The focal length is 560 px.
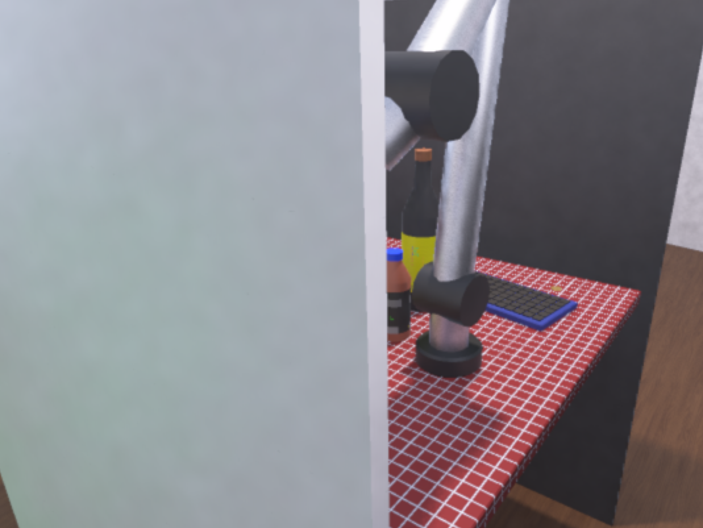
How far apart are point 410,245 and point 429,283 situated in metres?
0.200

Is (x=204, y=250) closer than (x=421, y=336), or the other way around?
(x=204, y=250)

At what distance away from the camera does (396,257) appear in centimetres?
91.7

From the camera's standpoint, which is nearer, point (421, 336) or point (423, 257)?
point (421, 336)

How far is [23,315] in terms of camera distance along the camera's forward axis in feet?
2.284

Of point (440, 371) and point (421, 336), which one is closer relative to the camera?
point (440, 371)

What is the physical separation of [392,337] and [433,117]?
0.531 meters

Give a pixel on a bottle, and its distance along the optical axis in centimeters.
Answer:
[398,296], 92.8 centimeters

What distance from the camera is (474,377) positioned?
0.848m

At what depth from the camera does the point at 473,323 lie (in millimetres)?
833

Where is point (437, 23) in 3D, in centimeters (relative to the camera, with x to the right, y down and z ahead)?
(8.7, -24.3, 56.1)

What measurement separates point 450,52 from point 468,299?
0.405m

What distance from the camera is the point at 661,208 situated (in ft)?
3.789

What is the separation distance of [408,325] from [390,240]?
0.522 metres

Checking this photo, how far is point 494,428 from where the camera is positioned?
0.734 meters

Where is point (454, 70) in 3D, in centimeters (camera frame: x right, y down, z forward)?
(9.2, -17.2, 49.6)

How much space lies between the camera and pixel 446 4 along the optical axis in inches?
23.06

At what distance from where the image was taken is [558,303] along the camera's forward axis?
1.037 meters
